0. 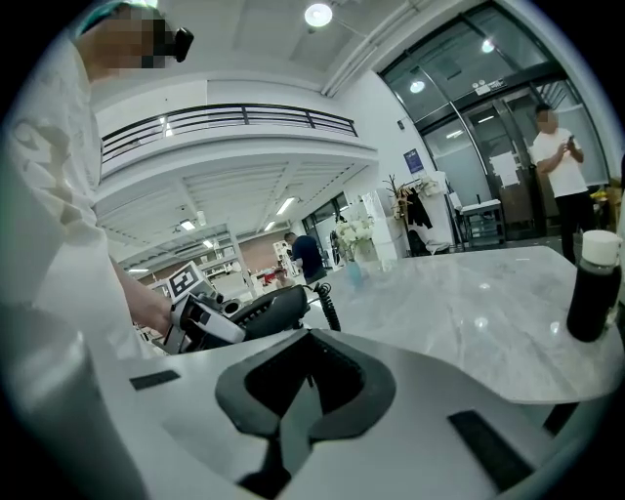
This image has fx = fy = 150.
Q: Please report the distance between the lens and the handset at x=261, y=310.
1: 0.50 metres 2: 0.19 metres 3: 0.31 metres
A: 2
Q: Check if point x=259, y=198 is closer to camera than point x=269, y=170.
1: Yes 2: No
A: 2
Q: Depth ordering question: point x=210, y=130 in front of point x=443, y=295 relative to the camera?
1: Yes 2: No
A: 2
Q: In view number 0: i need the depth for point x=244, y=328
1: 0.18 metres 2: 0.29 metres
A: 1
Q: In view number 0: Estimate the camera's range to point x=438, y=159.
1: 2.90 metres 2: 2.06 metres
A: 2
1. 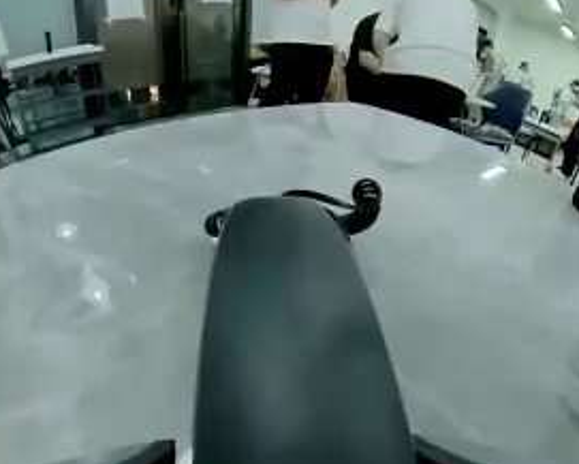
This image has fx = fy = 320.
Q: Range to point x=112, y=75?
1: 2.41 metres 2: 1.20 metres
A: 1
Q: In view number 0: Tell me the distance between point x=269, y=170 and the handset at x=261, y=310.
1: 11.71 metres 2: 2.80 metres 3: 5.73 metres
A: 2
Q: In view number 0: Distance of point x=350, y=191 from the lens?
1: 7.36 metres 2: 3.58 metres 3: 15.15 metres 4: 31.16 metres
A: 2
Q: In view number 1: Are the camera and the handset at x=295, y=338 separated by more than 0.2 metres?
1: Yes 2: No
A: 2
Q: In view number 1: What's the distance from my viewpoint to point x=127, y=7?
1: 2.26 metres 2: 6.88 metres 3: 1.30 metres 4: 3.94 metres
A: 1
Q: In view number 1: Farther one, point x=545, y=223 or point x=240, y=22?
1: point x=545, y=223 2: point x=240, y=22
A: 2
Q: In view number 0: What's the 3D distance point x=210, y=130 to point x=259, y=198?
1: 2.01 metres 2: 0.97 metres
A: 1
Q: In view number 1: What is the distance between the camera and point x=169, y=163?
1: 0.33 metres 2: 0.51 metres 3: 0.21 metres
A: 1
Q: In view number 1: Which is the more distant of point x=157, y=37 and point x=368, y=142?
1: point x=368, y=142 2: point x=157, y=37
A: 2
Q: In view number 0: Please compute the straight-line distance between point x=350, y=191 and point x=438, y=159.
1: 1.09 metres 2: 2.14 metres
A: 2
